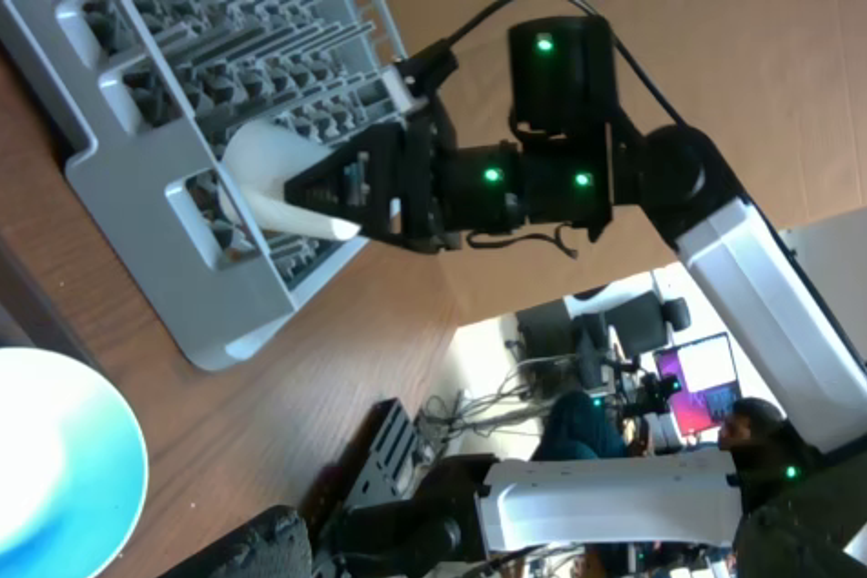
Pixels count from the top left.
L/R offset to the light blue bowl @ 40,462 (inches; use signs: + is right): -10.3
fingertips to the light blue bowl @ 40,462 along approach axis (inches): 7.2
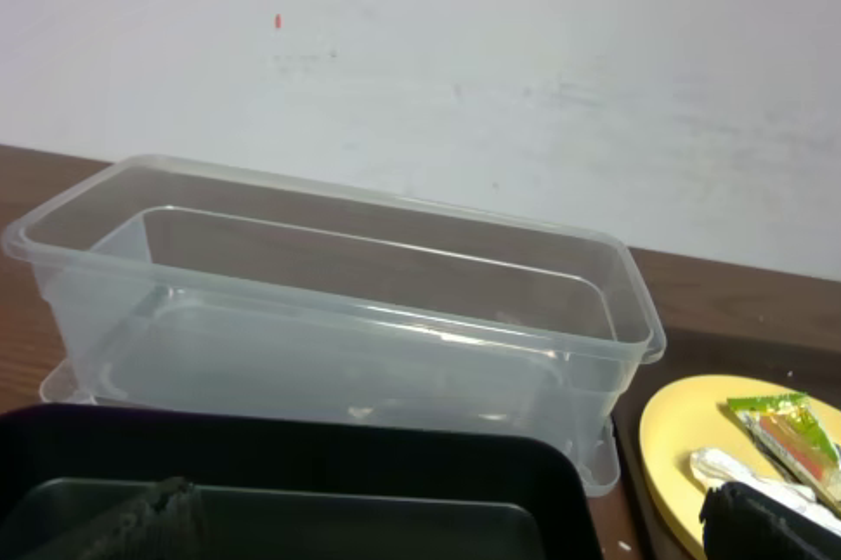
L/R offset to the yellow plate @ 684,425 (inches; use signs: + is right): 5.7
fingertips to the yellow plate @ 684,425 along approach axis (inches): 8.6
